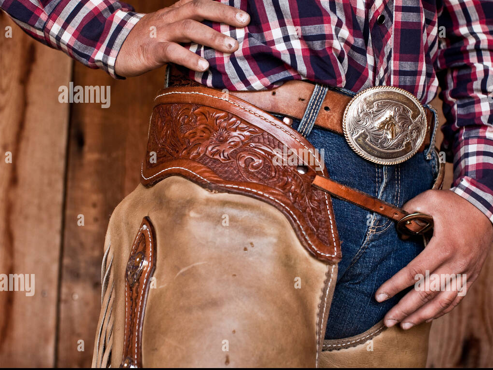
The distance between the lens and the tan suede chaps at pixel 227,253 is 31.2 in.
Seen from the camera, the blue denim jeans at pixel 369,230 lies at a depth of 35.8 in.
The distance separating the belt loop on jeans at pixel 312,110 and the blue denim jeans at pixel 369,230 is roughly 6.5 in.
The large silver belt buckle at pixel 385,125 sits 35.9 in from the camera.
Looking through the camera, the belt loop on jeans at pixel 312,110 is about 34.4 in away.
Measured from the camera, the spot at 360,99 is 35.3 in away.
